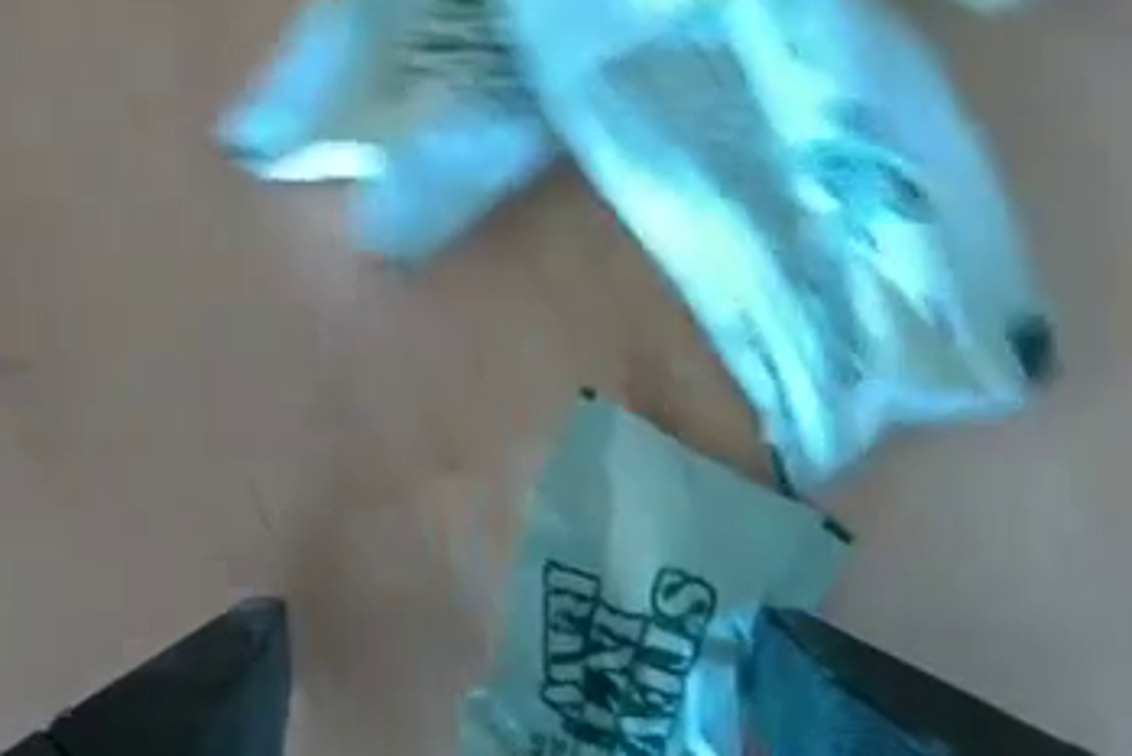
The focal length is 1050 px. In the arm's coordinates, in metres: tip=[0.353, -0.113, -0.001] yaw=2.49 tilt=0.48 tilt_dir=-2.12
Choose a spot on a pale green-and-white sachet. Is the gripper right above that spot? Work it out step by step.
Pale green-and-white sachet: at (595, 738)
Going straight down, the gripper lands at: (539, 662)
Offset right in the image ≈ 0.005 m
Offset up in the image ≈ -0.007 m
Image right, in the arm's axes = (cos(yaw), sin(yaw)) = (cos(2.49), sin(2.49)) = (-0.795, 0.606)
Image up, in the arm's axes = (-sin(yaw), cos(yaw)) = (-0.606, -0.795)
Move = offset right · image right + offset up · image up = 0.005 · (-0.795, 0.606) + (-0.007) · (-0.606, -0.795) = (0.000, 0.009) m
Goal = tip + move = (0.353, -0.113) + (0.000, 0.009) = (0.353, -0.104) m
Distance to move = √(0.000² + 0.009²) = 0.009 m
Lined up (within 0.02 m)? 0.009 < 0.02, so yes
